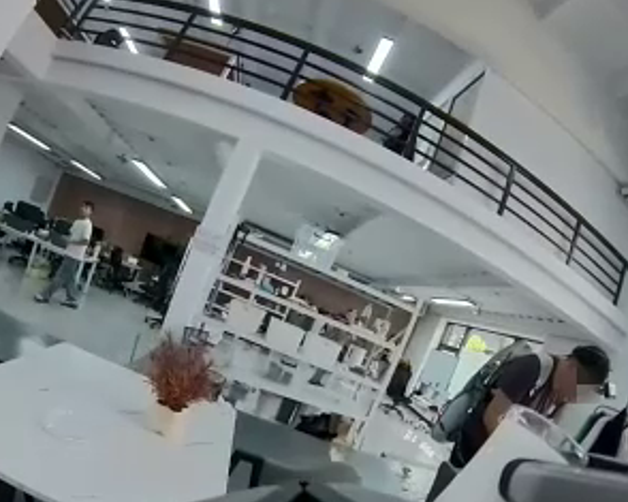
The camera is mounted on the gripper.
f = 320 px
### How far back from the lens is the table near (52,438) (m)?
0.469 m

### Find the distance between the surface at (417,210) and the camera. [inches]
121.4 in

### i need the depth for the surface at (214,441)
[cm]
78.5 cm

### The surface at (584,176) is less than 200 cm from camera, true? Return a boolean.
false

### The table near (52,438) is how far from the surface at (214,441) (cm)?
44.2 cm

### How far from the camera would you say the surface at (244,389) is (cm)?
306.3 cm

